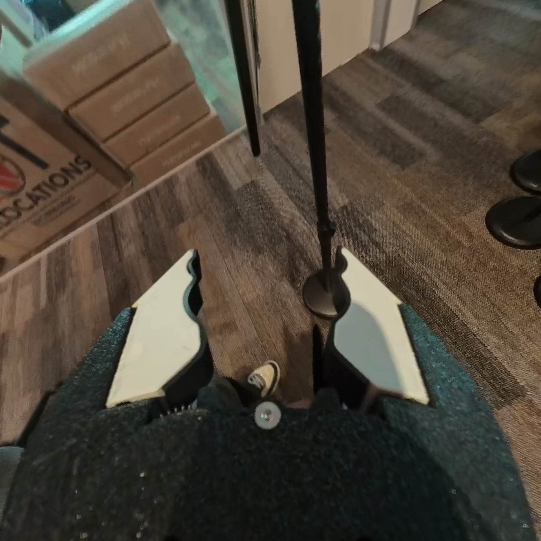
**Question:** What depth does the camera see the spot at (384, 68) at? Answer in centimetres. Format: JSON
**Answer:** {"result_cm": 150.0}

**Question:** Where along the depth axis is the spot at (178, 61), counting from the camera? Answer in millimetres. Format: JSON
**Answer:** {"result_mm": 1240}

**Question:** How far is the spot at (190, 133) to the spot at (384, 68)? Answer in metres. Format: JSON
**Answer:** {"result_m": 1.356}

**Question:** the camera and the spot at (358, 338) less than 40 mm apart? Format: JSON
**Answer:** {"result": false}

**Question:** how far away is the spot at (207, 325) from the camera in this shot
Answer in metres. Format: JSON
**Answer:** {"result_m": 1.156}

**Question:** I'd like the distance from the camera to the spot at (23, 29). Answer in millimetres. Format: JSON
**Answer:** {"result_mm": 2003}

